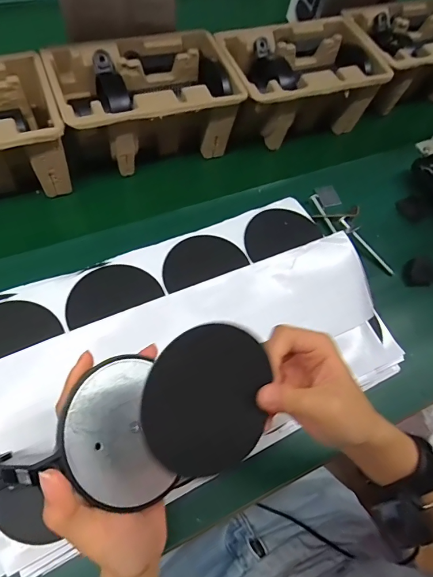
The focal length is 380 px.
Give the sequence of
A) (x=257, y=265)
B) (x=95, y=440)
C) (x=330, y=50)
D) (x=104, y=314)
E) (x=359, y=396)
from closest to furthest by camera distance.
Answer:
(x=95, y=440)
(x=359, y=396)
(x=104, y=314)
(x=257, y=265)
(x=330, y=50)

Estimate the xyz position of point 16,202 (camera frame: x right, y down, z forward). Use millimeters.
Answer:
(-266, -114, 510)

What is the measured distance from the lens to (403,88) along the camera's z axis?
61.6 cm

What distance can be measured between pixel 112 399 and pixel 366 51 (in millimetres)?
576

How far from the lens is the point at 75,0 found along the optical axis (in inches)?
18.56

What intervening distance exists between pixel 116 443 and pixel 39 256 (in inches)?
14.14

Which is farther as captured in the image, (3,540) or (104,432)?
(3,540)

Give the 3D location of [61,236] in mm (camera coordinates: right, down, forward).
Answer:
(-221, -74, 547)

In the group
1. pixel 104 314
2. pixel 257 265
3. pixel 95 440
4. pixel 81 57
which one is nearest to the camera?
pixel 95 440

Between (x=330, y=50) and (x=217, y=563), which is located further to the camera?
(x=330, y=50)

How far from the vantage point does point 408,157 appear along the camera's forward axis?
60.8 centimetres

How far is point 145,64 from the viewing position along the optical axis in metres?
0.511

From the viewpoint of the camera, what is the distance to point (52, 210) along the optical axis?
1.740 feet

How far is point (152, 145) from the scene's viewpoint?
1.783 ft

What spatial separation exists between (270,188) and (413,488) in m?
0.395

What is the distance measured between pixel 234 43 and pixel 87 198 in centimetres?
29.7

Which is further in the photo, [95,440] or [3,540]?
[3,540]

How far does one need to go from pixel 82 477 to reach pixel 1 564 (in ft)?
0.470

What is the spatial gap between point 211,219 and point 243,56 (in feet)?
0.754

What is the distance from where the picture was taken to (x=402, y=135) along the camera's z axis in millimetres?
639

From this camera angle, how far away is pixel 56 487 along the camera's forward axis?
21.4cm

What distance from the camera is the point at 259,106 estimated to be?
50.0cm

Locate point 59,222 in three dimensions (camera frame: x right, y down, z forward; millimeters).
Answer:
(-221, -93, 540)
